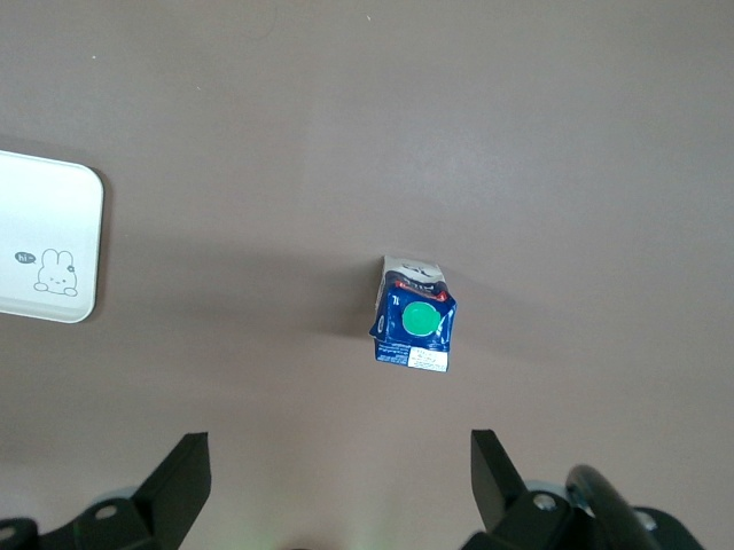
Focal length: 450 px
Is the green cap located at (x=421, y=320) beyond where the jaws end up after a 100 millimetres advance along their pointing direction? Yes
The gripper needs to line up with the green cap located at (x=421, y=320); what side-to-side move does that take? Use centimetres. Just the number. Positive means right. 6.2
